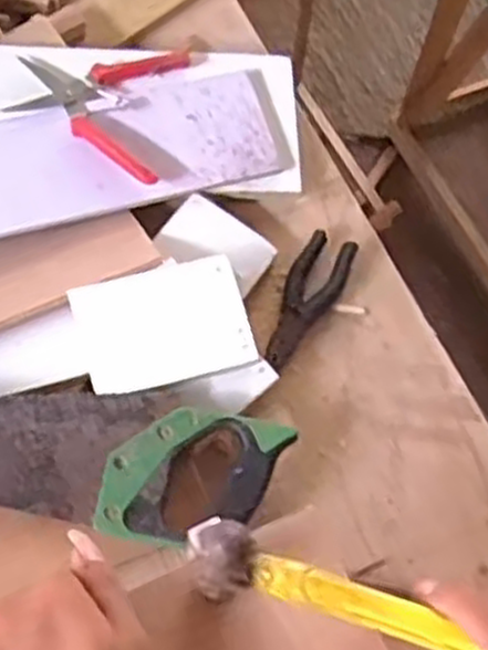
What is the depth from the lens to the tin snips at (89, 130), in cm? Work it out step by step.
Opposite edges: (17, 59), (190, 59)
Real span parallel to the image plane ≈ 16.6 cm
Span in pixels = 190 − 17 = 173 px
Focal length ≈ 870 px
Depth = focal length × real span ÷ span in pixels = 870 × 16.6 ÷ 173 = 83.5 cm
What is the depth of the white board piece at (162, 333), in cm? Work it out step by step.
Opposite edges: (81, 347), (244, 305)
Real span parallel to the image plane ≈ 14.3 cm
Span in pixels = √((244 − 81)² + (347 − 305)²) = 168 px
Depth = focal length × real span ÷ span in pixels = 870 × 14.3 ÷ 168 = 74.1 cm
